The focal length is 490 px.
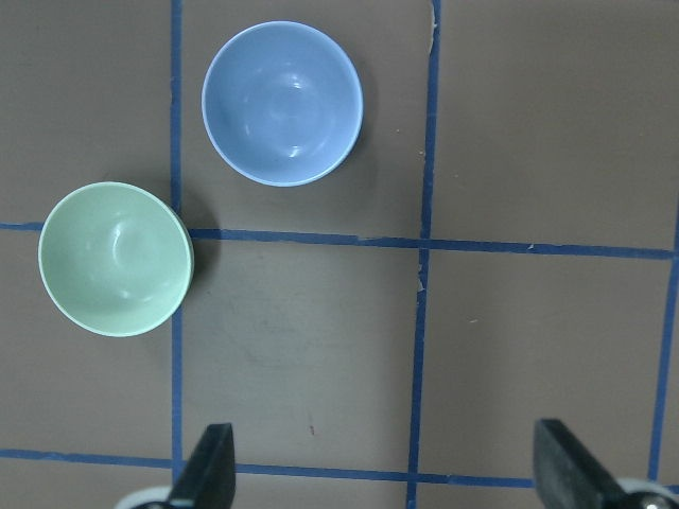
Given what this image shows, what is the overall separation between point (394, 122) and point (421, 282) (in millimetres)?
155

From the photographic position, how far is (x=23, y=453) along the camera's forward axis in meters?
0.508

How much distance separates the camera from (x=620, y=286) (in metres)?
0.472

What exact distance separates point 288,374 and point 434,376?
145mm

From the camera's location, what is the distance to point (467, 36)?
1.485 ft

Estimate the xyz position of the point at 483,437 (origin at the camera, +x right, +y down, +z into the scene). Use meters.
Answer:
(0.141, 0.181, 0.492)

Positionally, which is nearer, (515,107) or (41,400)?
(515,107)

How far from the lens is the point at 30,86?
1.540 ft

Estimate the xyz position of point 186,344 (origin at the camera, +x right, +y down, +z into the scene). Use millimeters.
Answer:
(-156, 88, 492)

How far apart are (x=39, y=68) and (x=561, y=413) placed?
0.607m

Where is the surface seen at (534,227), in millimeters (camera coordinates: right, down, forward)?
(183, -28, 469)

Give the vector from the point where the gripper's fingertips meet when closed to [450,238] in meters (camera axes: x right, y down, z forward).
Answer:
(0.091, -0.075, 0.312)

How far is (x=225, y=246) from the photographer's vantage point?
0.480 m

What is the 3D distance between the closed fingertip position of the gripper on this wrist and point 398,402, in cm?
34.5

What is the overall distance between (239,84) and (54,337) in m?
0.313

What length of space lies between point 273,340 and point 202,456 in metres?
0.367

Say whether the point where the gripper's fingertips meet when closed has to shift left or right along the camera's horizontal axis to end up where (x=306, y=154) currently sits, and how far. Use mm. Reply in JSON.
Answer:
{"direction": "left", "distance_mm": 46}

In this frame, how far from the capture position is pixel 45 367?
1.635ft

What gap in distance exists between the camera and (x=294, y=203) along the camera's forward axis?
0.474 meters

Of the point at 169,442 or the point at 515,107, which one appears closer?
the point at 515,107

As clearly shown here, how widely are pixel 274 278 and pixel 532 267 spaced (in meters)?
0.249

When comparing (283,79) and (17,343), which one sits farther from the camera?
(17,343)

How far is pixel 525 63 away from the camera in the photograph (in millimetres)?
453

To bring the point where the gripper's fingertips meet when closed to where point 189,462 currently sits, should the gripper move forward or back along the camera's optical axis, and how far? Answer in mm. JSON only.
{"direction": "back", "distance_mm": 38}

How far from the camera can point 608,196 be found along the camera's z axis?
46.3 cm
